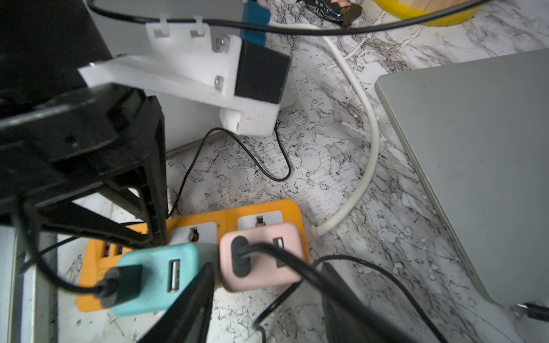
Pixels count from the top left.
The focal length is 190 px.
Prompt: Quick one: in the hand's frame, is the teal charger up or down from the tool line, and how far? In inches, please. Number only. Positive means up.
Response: +0.3

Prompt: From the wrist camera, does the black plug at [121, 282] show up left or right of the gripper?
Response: left

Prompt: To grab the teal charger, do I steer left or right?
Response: left

